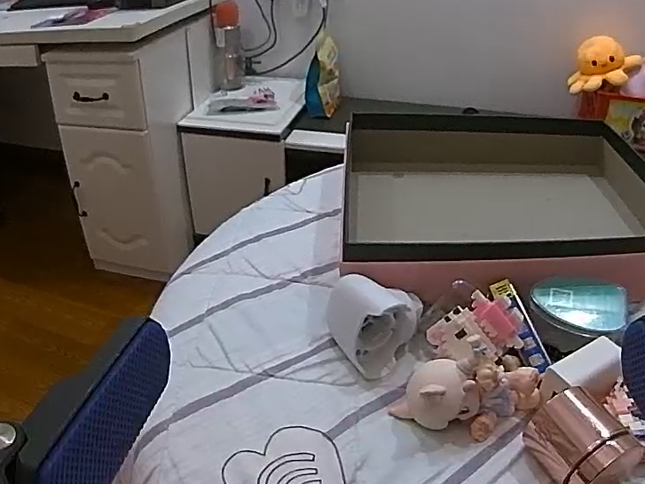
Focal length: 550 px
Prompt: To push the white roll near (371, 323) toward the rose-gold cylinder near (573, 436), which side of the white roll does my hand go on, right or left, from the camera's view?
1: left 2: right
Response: 1: left

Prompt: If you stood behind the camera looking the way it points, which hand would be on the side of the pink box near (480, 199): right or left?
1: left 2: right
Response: 2: right

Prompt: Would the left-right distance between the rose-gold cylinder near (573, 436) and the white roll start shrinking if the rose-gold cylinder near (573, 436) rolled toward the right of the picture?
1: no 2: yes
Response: 1: no

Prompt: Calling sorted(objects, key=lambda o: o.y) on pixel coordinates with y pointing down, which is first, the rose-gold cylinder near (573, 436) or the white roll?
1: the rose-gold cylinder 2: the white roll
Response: 2: the white roll

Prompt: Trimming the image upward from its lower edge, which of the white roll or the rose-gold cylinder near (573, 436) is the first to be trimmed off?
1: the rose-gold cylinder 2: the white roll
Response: 1: the rose-gold cylinder

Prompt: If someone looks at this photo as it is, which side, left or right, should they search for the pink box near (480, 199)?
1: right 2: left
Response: 1: right

